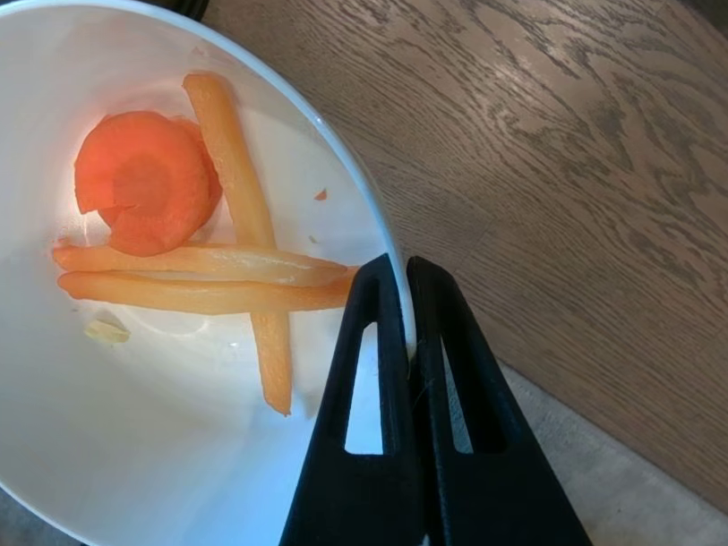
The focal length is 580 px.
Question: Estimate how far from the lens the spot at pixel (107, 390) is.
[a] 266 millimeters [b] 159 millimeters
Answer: b

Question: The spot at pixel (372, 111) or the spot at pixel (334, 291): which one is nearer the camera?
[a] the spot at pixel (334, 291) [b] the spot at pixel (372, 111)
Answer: a

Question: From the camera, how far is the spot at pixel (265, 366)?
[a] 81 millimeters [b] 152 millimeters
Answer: b

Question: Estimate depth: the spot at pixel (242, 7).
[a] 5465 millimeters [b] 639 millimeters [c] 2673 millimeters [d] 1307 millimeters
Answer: b

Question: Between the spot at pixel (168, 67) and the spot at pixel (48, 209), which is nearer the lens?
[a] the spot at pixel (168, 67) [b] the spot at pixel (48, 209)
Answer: a

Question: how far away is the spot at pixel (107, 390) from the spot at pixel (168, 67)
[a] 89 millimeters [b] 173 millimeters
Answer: a

